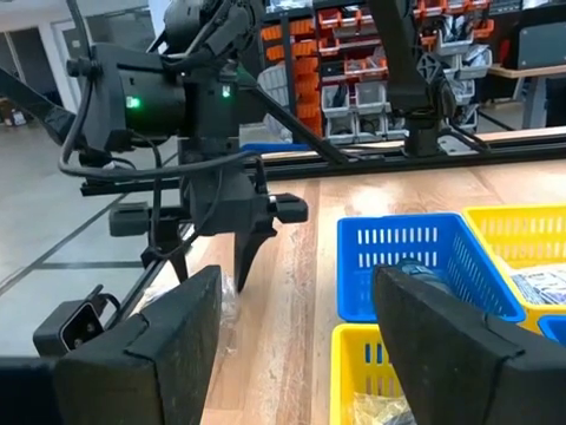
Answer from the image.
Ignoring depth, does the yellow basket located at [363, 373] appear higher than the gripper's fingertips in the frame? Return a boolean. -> false
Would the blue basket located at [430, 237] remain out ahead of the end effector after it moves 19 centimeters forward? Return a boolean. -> true
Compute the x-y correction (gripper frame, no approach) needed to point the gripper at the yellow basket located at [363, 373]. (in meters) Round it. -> 0.06 meters right, 0.13 meters down
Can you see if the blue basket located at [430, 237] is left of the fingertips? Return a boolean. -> false
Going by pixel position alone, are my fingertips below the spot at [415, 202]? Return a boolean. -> true
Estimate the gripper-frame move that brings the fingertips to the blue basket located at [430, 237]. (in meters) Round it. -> 0.16 meters right, 0.09 meters down, 0.24 meters forward
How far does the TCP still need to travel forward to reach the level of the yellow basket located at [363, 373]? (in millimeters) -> approximately 99 millimeters
